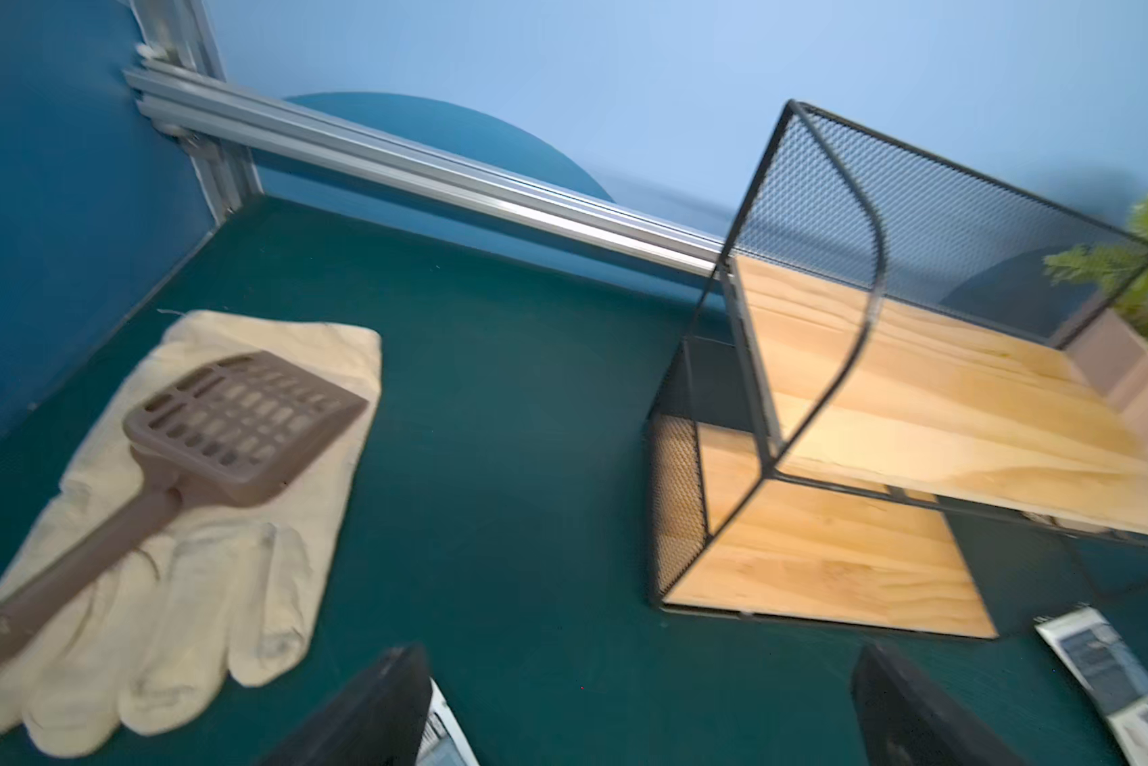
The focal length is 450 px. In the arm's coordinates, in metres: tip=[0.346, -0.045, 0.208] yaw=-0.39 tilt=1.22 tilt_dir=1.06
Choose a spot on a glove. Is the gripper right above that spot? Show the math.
Glove: pixel (205, 606)
Going straight down, the gripper lands at: (529, 749)
Error right in the image ≈ -0.169 m
Error up in the image ≈ 0.049 m
Image right, in the arm's axes = (cos(yaw), sin(yaw)) = (cos(-0.39), sin(-0.39)) = (0.925, -0.380)
Image up, in the arm's axes = (-sin(yaw), cos(yaw)) = (0.380, 0.925)
Move = error right · image right + error up · image up = -0.169 · (0.925, -0.380) + 0.049 · (0.380, 0.925) = (-0.138, 0.110) m
New position = tip + move = (0.346, -0.045) + (-0.138, 0.110) = (0.208, 0.065) m
Length of the move = √((-0.138)² + 0.110²) = 0.176 m
Lined up (within 0.02 m)? 0.176 ≥ 0.02, so no
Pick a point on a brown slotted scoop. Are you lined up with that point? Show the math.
Brown slotted scoop: pixel (227, 434)
Going straight down, the gripper lands at: (529, 749)
Error right in the image ≈ -0.196 m
Error up in the image ≈ 0.130 m
Image right, in the arm's axes = (cos(yaw), sin(yaw)) = (cos(-0.39), sin(-0.39)) = (0.925, -0.380)
Image up, in the arm's axes = (-sin(yaw), cos(yaw)) = (0.380, 0.925)
Move = error right · image right + error up · image up = -0.196 · (0.925, -0.380) + 0.130 · (0.380, 0.925) = (-0.132, 0.195) m
New position = tip + move = (0.346, -0.045) + (-0.132, 0.195) = (0.214, 0.150) m
Length of the move = √((-0.132)² + 0.195²) = 0.235 m
Lined up (within 0.02 m)? 0.235 ≥ 0.02, so no
